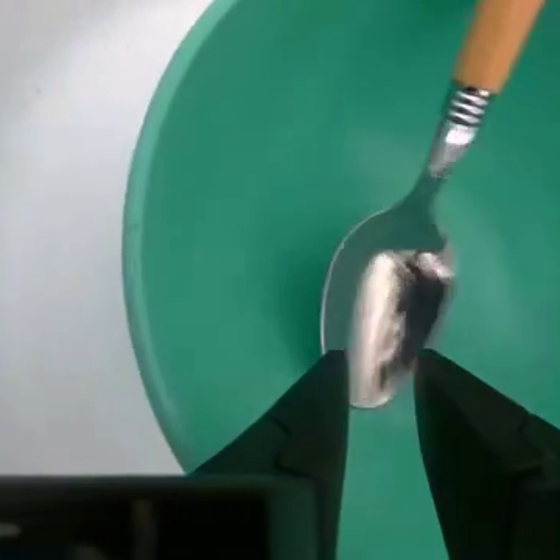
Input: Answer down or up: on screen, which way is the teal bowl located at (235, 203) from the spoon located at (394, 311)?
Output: up
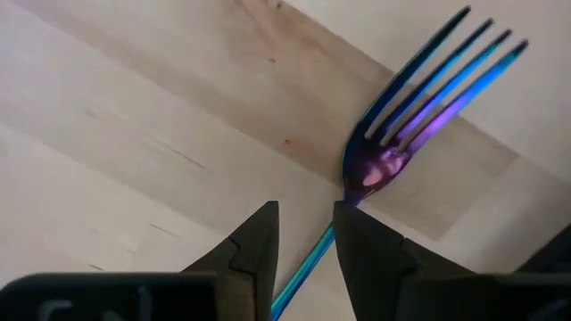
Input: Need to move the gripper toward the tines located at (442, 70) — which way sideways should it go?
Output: right
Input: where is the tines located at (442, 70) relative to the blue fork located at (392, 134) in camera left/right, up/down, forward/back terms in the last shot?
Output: 1.4 centimeters right / 2.0 centimeters up / 0.8 centimeters back
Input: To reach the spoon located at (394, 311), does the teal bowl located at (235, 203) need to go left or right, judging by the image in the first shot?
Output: right
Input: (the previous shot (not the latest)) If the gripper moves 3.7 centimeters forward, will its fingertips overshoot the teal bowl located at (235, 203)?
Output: yes
